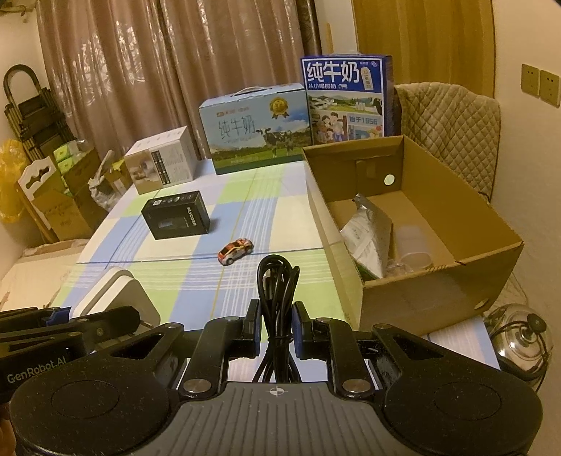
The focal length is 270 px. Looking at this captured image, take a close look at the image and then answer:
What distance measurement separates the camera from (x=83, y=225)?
3.616 feet

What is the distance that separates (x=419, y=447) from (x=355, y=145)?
503 millimetres

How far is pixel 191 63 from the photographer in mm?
1339

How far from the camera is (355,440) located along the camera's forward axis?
3.9 centimetres

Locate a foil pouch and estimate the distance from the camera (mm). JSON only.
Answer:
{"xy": [364, 230], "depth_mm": 371}

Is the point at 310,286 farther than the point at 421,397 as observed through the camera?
Yes

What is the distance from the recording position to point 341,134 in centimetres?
69.6

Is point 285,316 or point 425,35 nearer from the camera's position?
point 285,316

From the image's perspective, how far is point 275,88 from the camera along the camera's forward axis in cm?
65.4

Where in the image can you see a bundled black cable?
[277, 289]

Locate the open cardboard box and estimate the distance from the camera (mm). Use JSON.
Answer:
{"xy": [495, 223], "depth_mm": 267}

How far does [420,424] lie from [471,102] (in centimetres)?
93.0

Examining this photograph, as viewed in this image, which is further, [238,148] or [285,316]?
[238,148]

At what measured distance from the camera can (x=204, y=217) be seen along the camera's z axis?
53.3 centimetres

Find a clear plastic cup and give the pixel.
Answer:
(411, 245)

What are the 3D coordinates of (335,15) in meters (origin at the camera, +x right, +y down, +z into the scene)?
(0.195, -0.750, 0.727)

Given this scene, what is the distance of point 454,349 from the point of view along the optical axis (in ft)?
0.876

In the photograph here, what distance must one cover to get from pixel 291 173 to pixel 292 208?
0.152 m

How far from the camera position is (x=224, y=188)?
26.69 inches

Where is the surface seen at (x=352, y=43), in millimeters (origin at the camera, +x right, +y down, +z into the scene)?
(217, -560, 667)

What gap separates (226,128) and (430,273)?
60.1cm
